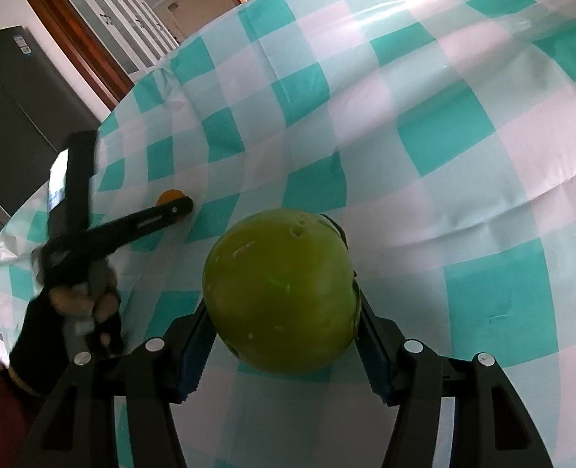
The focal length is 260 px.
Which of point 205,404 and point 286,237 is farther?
point 205,404

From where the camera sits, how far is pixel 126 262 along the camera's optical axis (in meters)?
0.29

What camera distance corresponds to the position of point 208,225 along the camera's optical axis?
0.24m

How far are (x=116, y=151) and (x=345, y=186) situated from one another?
1.239 feet

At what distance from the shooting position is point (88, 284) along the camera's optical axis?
0.490 feet

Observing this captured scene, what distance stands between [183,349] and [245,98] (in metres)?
0.26

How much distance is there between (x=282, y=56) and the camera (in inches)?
8.63

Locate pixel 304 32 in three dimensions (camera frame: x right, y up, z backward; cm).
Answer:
(1.7, 19.9, -20.1)

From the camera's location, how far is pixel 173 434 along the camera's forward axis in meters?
0.04

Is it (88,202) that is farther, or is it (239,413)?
(88,202)

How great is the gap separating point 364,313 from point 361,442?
0.06m

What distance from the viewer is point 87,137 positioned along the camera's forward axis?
0.15 meters

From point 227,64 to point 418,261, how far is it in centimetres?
27.0

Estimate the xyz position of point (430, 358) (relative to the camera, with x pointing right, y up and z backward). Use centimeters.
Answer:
(4.2, -3.7, -6.2)

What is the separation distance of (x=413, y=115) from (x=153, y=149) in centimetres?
32.9

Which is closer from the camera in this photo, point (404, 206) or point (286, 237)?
point (286, 237)

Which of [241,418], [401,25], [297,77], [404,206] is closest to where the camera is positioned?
[241,418]

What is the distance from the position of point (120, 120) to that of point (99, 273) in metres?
0.29

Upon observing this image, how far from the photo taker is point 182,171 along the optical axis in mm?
307

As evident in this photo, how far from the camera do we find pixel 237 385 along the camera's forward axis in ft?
0.41

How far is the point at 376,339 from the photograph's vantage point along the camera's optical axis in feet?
0.25

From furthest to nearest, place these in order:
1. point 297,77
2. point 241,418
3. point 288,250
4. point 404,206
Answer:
point 297,77 > point 404,206 > point 241,418 > point 288,250

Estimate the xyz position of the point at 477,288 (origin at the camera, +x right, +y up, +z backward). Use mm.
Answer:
(87, -25, -95)
